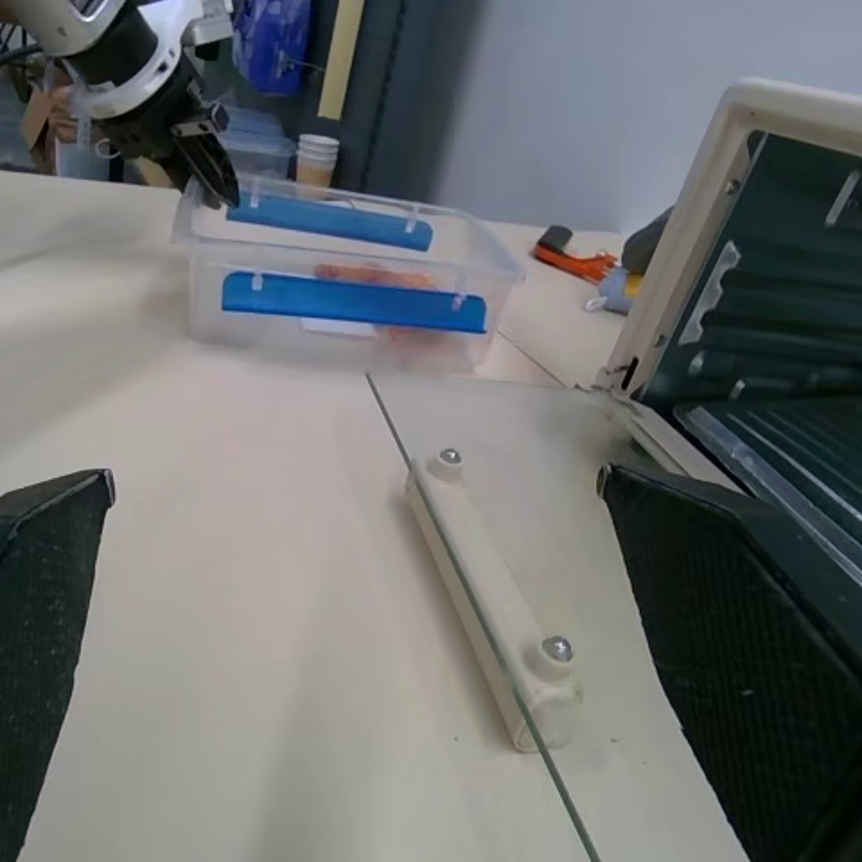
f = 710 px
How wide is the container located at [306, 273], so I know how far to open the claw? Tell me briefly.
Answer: The container located at [306, 273] is roughly 182 mm across.
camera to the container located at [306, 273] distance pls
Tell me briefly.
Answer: The container located at [306, 273] sits 384 mm from the camera.
